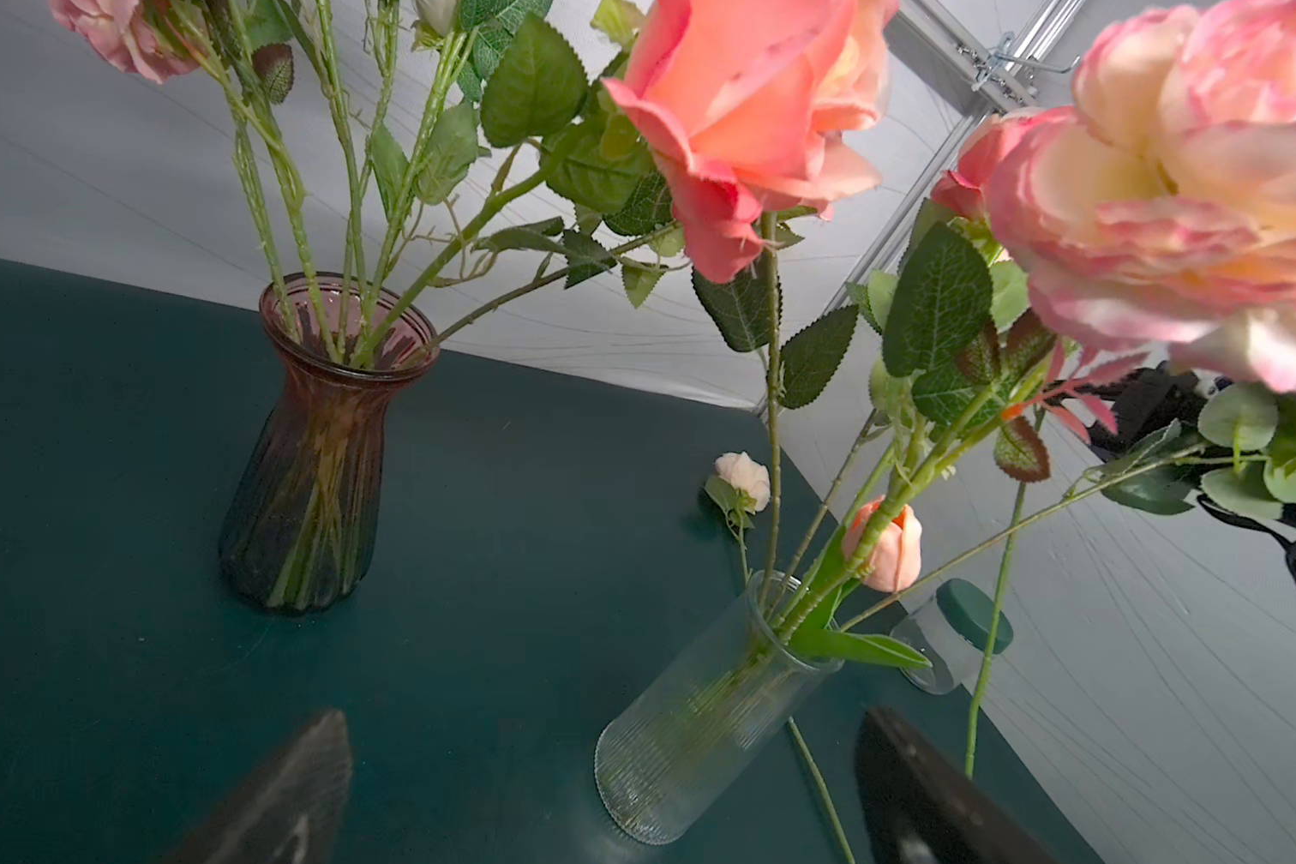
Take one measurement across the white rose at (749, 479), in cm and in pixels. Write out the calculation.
Actual size ≈ 8.4 cm
Edge pixels: (726, 454), (768, 500)
Size in pixels = sqrt((768 - 726)^2 + (500 - 454)^2) = 62 px
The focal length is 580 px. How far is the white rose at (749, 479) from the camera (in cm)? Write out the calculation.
Distance = focal length * actual size / size in pixels = 580 * 8.4 / 62 = 78.6 cm
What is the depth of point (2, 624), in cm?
33.6
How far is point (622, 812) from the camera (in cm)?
40.8
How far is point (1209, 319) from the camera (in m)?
0.117
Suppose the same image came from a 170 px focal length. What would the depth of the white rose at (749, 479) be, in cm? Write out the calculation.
Distance = focal length * actual size / size in pixels = 170 * 8.4 / 62 = 23.0 cm
